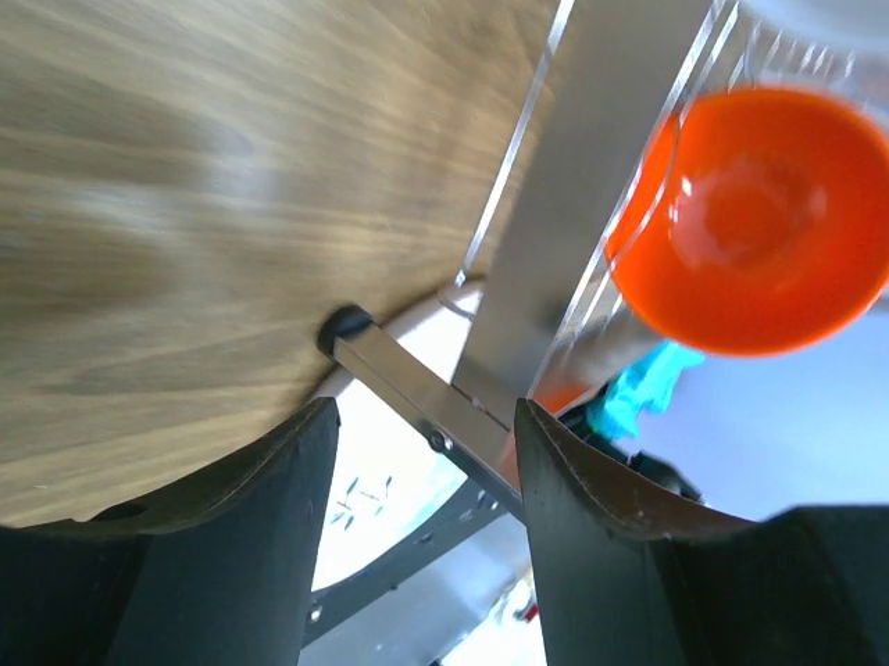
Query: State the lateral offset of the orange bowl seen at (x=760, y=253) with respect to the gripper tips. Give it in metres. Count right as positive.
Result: 0.143
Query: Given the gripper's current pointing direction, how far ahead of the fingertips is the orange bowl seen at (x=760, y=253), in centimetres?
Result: 10.0
